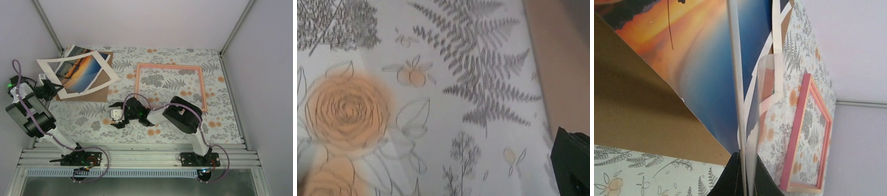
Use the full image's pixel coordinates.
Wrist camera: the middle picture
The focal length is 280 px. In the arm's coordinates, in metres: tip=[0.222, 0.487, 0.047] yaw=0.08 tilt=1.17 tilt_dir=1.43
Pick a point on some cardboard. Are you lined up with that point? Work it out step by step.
Cardboard: at (559, 32)
Spot straight below the gripper: (388, 181)
Gap right in the image ≈ 0.143 m
Gap up in the image ≈ 0.138 m
Image right, in the arm's axes = (cos(yaw), sin(yaw)) = (cos(0.08), sin(0.08)) = (0.997, 0.080)
Image up, in the arm's axes = (-sin(yaw), cos(yaw)) = (-0.080, 0.997)
Move = gap right * image right + gap up * image up = 0.143 * (0.997, 0.080) + 0.138 * (-0.080, 0.997) = (0.132, 0.149) m
New position = tip + move = (0.222, 0.487) + (0.132, 0.149) = (0.354, 0.636) m
Distance to move = sqrt(0.132^2 + 0.149^2) = 0.199 m
Lined up (within 0.02 m)? 0.199 >= 0.02, so no
